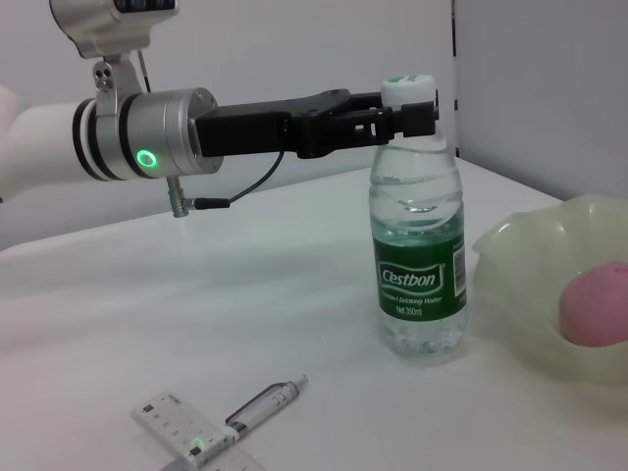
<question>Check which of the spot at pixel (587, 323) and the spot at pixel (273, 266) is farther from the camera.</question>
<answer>spot at pixel (273, 266)</answer>
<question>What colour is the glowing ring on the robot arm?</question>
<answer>Bright green</answer>
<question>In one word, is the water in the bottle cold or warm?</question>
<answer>Unknown</answer>
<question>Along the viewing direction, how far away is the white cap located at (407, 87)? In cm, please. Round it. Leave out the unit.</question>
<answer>34</answer>
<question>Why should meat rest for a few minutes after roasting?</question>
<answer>Resting helps the meat keep its juices when it is cut.</answer>
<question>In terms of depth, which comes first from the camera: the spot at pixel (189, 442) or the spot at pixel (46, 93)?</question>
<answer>spot at pixel (189, 442)</answer>
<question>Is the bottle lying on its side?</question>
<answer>No, the bottle is standing upright.</answer>
